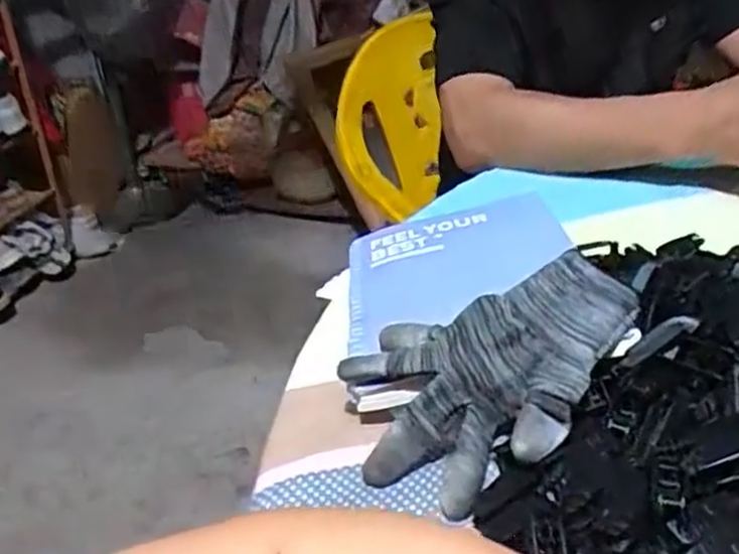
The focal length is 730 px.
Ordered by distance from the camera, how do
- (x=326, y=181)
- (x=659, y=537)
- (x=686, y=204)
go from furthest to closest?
(x=326, y=181), (x=686, y=204), (x=659, y=537)

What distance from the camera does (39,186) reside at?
253.4 cm

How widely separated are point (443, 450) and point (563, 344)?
9.2 cm

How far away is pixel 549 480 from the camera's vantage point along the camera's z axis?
37.4 cm

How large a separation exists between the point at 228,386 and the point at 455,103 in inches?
51.15

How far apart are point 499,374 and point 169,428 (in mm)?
1760

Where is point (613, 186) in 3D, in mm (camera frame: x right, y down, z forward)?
(243, -90, 726)

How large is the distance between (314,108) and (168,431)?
51.23 inches

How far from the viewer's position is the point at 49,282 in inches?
99.12

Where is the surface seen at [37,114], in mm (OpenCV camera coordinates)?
(-1219, -597, 2673)

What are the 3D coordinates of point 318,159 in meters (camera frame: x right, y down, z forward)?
(-0.201, -0.463, 2.875)

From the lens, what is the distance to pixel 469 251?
0.703 metres

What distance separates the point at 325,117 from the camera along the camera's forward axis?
8.730ft

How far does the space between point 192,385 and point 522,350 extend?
1.728m

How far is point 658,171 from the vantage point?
716 mm

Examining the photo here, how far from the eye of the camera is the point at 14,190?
8.009 feet

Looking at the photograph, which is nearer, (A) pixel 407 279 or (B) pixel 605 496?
(B) pixel 605 496

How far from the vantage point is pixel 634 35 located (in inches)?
48.09

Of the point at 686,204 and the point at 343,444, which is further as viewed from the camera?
the point at 686,204

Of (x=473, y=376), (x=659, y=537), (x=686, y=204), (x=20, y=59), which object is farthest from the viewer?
(x=20, y=59)

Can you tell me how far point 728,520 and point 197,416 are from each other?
5.992 ft

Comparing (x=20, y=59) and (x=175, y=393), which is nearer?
(x=175, y=393)

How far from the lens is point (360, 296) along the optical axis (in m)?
0.688
